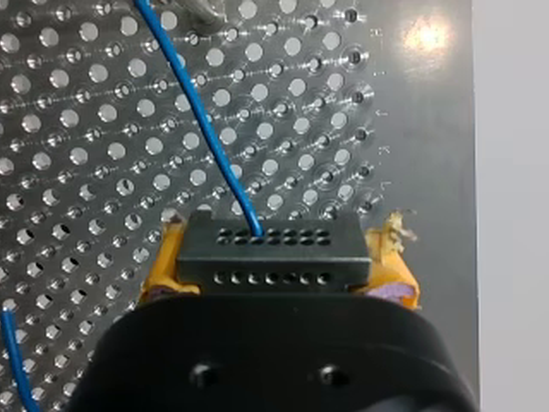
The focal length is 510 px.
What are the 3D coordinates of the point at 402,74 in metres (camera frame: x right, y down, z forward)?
(0.067, -0.069, 0.272)

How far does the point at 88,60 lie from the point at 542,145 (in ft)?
0.819

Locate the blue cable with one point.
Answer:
(201,121)

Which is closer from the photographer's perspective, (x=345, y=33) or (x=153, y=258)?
(x=345, y=33)

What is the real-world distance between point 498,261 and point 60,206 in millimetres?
255

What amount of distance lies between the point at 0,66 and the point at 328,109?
16.9 centimetres

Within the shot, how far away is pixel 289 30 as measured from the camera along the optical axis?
0.263 metres

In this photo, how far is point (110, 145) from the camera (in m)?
0.275

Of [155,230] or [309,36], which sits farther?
[155,230]

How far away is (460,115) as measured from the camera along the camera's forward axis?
27.9 centimetres

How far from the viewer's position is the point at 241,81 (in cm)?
26.9

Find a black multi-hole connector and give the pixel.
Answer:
(270, 246)

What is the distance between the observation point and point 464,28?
0.267 m

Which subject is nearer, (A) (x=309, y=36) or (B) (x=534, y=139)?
(A) (x=309, y=36)

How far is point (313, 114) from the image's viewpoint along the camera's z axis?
0.276 meters

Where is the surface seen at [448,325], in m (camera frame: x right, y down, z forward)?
(0.106, 0.073, 0.315)

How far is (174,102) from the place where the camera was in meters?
0.270

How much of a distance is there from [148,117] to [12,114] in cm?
7.0

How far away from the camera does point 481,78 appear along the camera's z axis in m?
0.277
